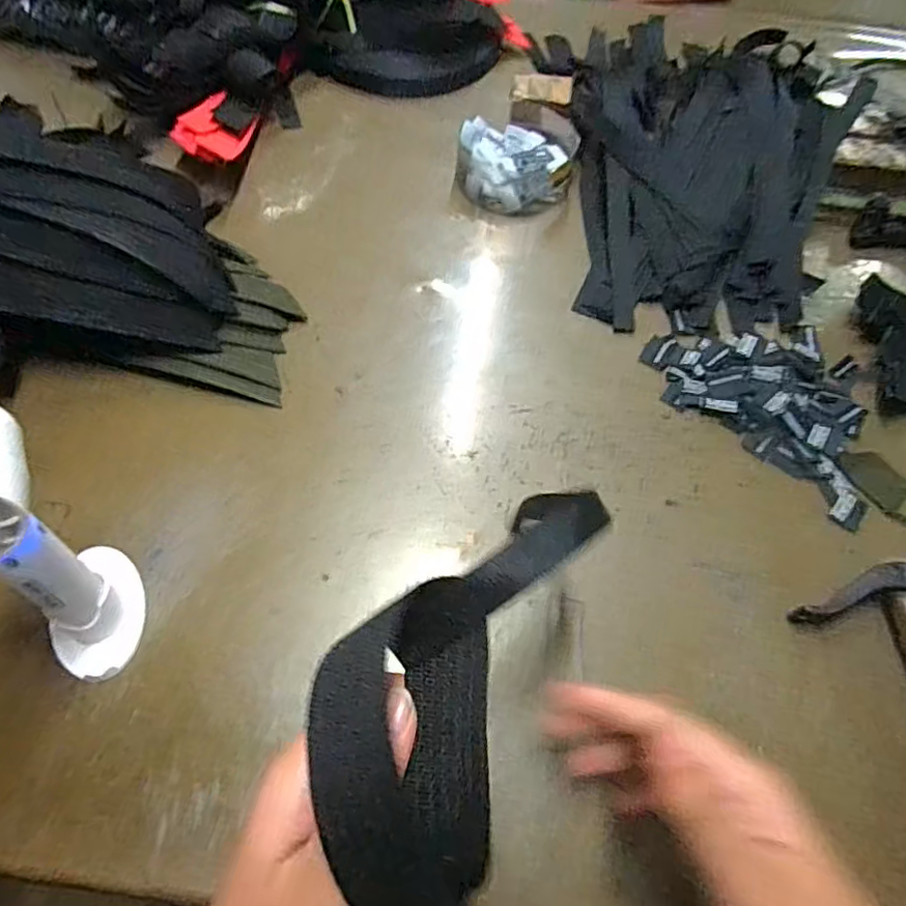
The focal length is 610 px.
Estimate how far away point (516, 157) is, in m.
0.501
